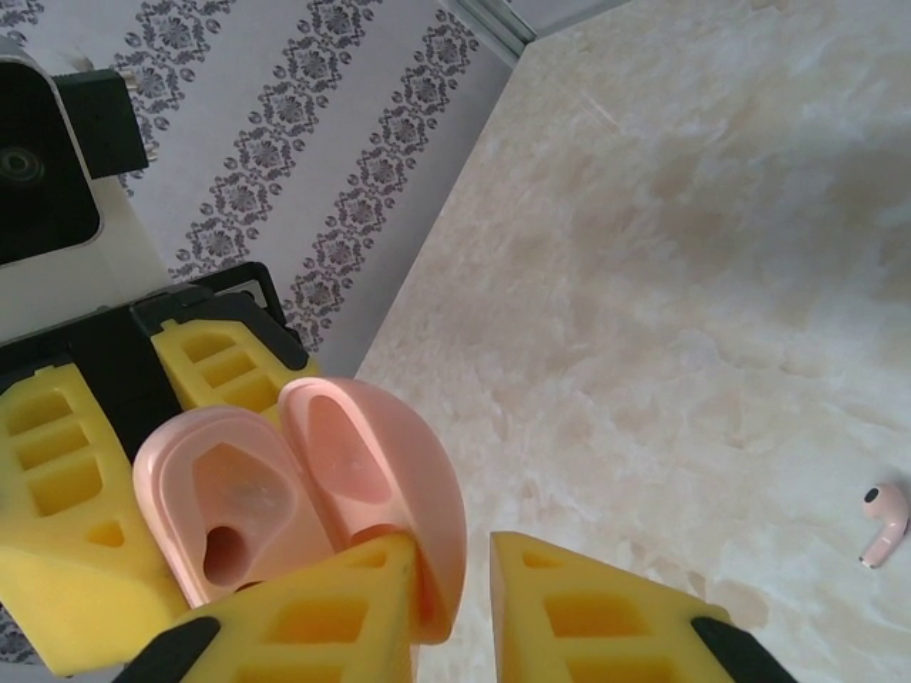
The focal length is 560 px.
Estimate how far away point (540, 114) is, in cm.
59.4
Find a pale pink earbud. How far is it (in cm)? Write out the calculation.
Position in the image: (884, 501)
Edge pixels: (884, 559), (888, 484)
Size in the image = √((888 − 884)² + (559 − 484)²) = 75 px
Real size ≈ 2.9 cm
Distance from the camera = focal length × real size / size in the image = 560 × 2.9 / 75 = 21.7 cm
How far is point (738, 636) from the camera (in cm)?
6.0
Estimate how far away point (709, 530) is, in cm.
27.2
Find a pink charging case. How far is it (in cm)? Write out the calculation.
Position in the image: (245, 501)
Edge pixels: (134, 470), (465, 523)
Size in the image = √((465 − 134)² + (523 − 470)²) = 335 px
Real size ≈ 4.9 cm
Distance from the camera = focal length × real size / size in the image = 560 × 4.9 / 335 = 8.2 cm
